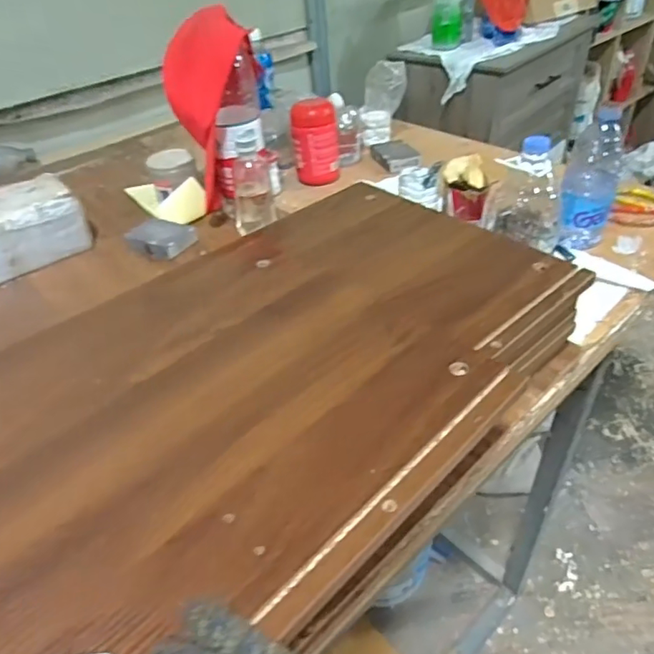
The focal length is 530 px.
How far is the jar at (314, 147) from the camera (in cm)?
100.5
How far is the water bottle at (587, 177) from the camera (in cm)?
74.5
